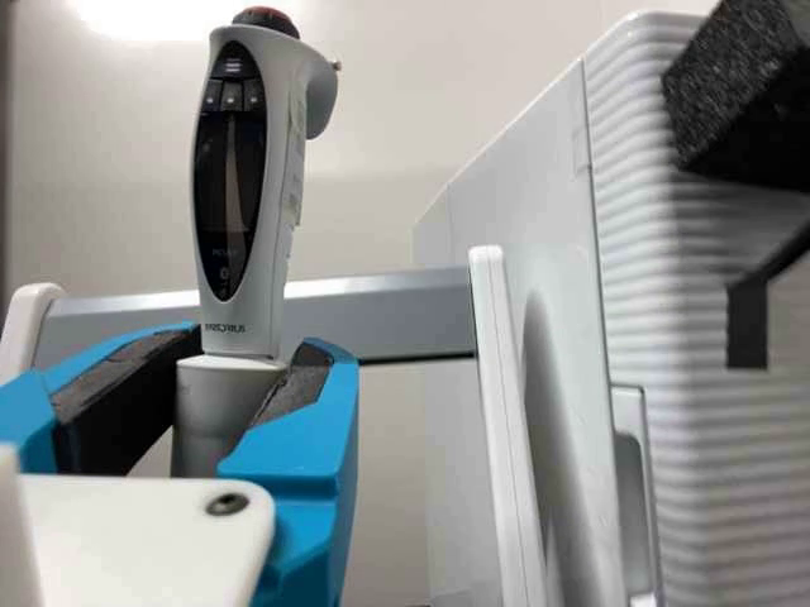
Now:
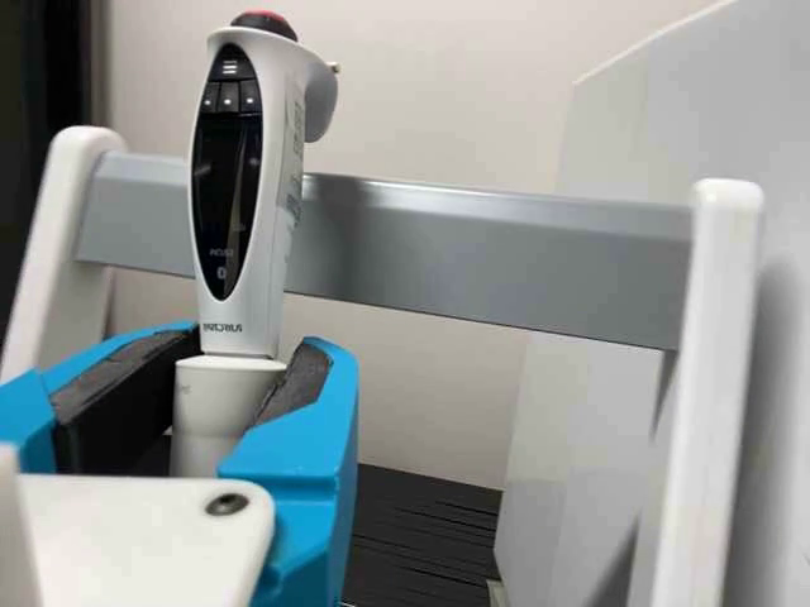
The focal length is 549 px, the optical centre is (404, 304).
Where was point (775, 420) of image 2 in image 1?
[553, 389]
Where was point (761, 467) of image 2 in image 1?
[556, 424]
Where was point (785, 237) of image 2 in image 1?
[530, 278]
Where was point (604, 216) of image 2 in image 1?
[417, 279]
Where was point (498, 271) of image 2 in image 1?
[358, 324]
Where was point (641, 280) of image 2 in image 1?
[447, 312]
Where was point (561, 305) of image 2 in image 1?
[403, 338]
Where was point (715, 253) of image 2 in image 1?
[483, 287]
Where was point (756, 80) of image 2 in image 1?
[499, 195]
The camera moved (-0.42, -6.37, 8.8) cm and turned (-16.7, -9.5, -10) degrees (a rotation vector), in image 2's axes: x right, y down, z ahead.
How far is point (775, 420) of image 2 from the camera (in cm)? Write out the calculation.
Match in image 1: (553, 389)
Lens distortion: small
Corrected for the turn = (553, 389) rotated by (16.7, 9.5, 10) degrees = (650, 263)
Shift in y = 263 - 420 = -157 px
Pixels from centre = 263 - 304 = -41 px
Depth = (focal length * move down - pixels from centre * move ahead) / shift = (549 * (-6.37) - (-41) * 8.8) / (-157) = (-3497.13 - (-360.8)) / (-157) = -3136.33 / (-157) = 20.0 cm
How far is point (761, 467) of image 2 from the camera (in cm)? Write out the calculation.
Match in image 1: (556, 424)
Lens distortion: small
Corrected for the turn = (556, 424) rotated by (16.7, 9.5, 10) degrees = (643, 298)
Shift in y = 298 - 467 = -169 px
Pixels from centre = 298 - 304 = -6 px
Depth = (focal length * move down - pixels from centre * move ahead) / shift = (549 * (-6.37) - (-6) * 8.8) / (-169) = (-3497.13 - (-52.8)) / (-169) = -3444.33 / (-169) = 20.4 cm
